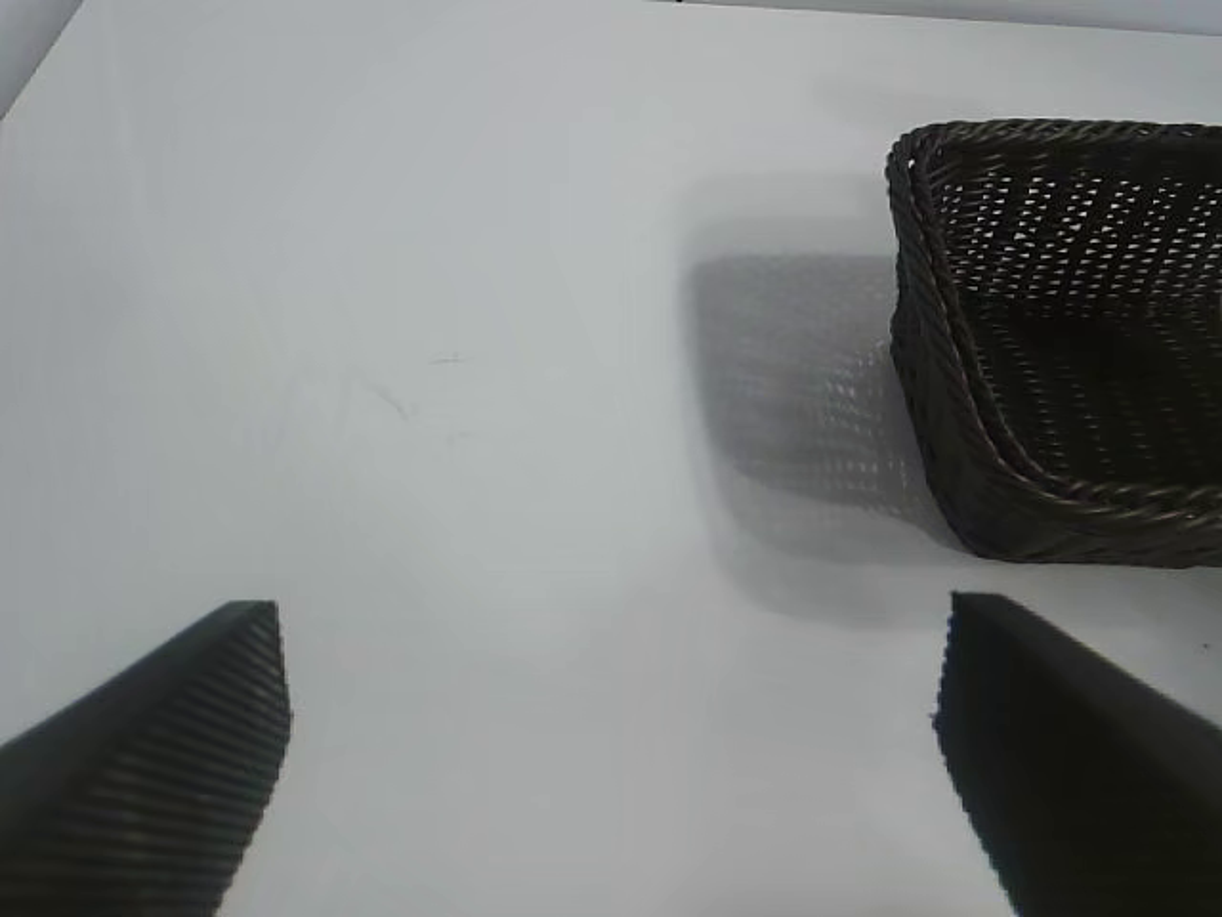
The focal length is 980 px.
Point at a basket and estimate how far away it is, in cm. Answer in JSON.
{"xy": [1058, 323], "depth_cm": 48.9}
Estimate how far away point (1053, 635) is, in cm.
11.1
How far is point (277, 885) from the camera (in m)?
0.317
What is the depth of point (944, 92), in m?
0.611
